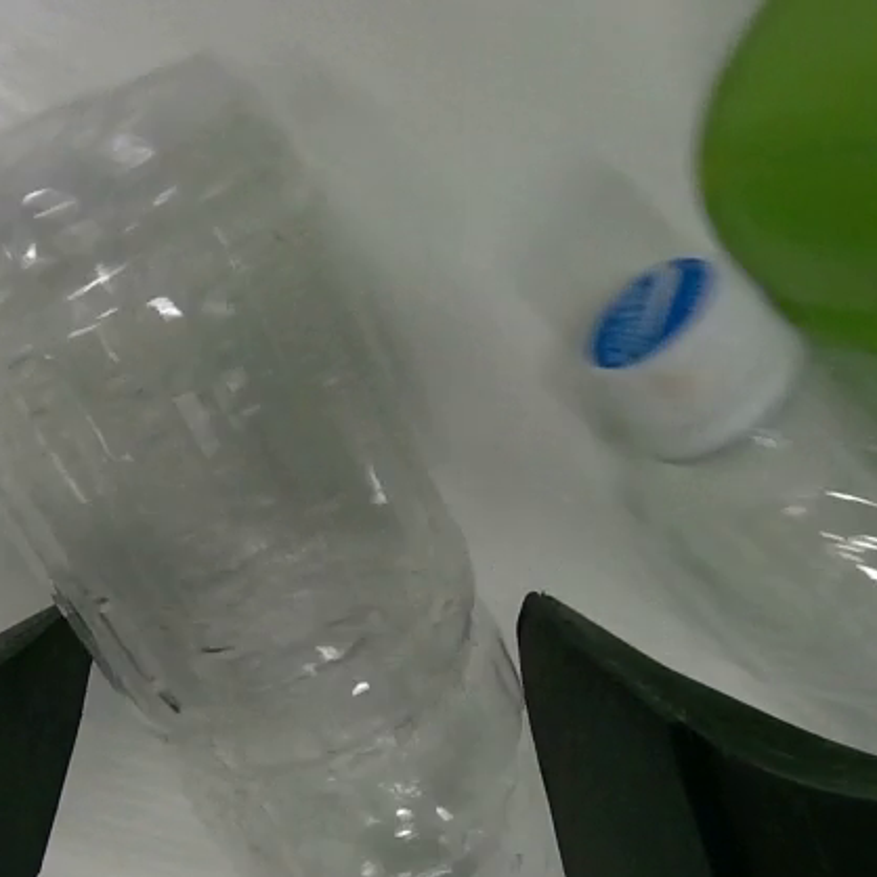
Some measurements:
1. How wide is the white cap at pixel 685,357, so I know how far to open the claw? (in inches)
1.4 inches
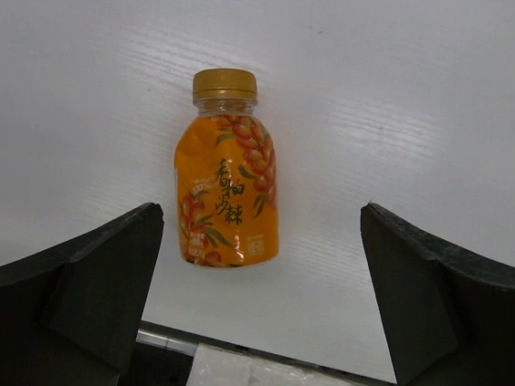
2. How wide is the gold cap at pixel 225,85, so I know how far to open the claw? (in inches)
0.7 inches
